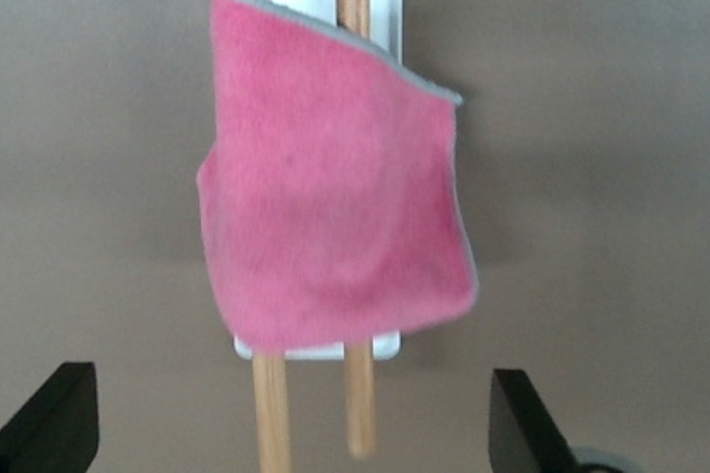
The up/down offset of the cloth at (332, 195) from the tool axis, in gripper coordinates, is 33 mm up.
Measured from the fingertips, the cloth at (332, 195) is 125 mm away.
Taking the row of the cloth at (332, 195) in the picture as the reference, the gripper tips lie below it.
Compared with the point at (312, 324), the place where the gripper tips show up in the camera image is lower.
